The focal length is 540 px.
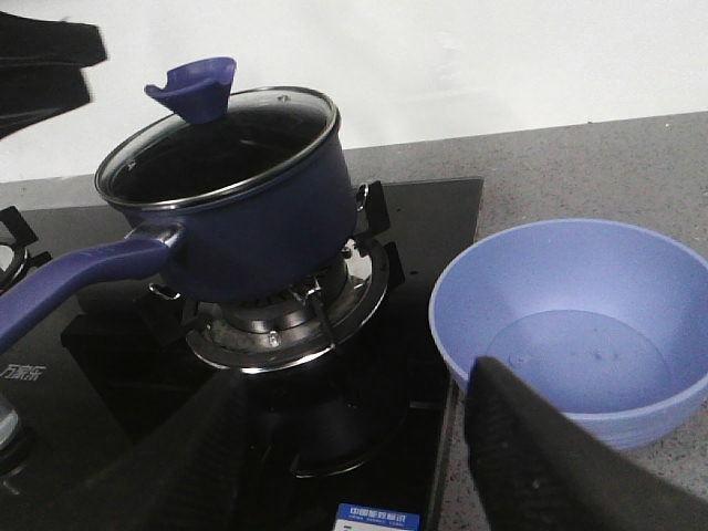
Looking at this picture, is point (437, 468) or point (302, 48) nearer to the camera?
point (437, 468)

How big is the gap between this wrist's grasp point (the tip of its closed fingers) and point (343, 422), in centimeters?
24.0

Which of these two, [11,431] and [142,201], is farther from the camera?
[11,431]

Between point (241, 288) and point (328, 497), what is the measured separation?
0.458ft

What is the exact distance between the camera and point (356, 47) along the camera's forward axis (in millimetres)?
585

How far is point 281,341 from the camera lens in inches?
15.96

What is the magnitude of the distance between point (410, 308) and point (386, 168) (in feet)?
0.77

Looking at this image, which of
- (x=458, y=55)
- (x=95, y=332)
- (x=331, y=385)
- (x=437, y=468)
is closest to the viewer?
(x=437, y=468)

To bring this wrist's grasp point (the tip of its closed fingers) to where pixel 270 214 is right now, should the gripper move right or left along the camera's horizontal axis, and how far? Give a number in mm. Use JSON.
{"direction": "left", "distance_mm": 55}

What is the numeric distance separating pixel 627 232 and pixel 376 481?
0.20 metres

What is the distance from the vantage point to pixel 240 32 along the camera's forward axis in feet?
1.97

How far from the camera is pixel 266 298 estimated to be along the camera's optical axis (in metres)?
0.40

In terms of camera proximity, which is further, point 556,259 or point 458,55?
point 458,55

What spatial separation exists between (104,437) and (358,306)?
8.00 inches

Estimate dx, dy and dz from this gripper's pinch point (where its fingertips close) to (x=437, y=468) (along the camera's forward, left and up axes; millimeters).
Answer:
(189, -44, -89)

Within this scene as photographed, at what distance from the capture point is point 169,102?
36.1 cm

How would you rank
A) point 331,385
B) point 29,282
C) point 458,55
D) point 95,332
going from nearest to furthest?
point 29,282 < point 331,385 < point 95,332 < point 458,55

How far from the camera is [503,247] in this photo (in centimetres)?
34.4

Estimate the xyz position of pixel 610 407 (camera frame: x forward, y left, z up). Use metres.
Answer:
(0.299, -0.138, -0.084)

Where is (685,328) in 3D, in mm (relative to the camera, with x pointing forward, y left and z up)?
(285, -171, -39)

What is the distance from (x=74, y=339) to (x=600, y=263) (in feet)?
1.44

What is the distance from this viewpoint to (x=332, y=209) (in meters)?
0.37

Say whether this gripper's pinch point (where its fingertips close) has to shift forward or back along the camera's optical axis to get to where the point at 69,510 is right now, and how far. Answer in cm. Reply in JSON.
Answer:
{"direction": "back", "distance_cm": 5.1}

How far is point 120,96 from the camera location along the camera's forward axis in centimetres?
68.9

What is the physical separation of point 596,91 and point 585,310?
1.026 ft

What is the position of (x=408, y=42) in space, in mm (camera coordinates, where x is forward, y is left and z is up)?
(570, -53, 222)

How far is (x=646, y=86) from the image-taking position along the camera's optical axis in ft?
1.81
